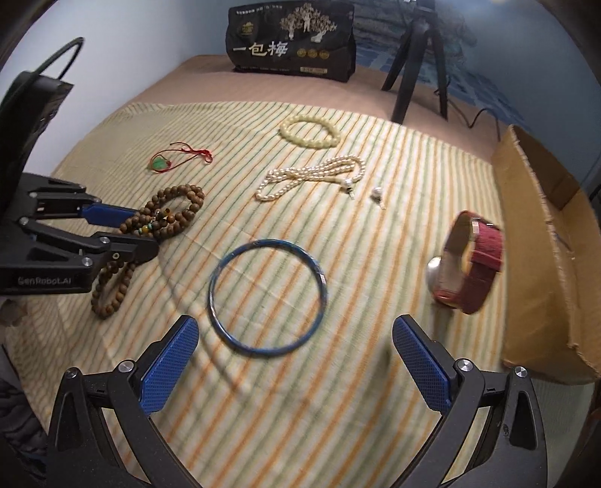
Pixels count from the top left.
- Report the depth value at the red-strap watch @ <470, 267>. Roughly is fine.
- approx. 85 millimetres
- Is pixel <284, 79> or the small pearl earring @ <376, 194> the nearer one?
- the small pearl earring @ <376, 194>
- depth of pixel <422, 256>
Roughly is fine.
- approx. 137 millimetres
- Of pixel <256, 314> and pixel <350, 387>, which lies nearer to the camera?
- pixel <350, 387>
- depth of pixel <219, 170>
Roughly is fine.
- approx. 183 millimetres
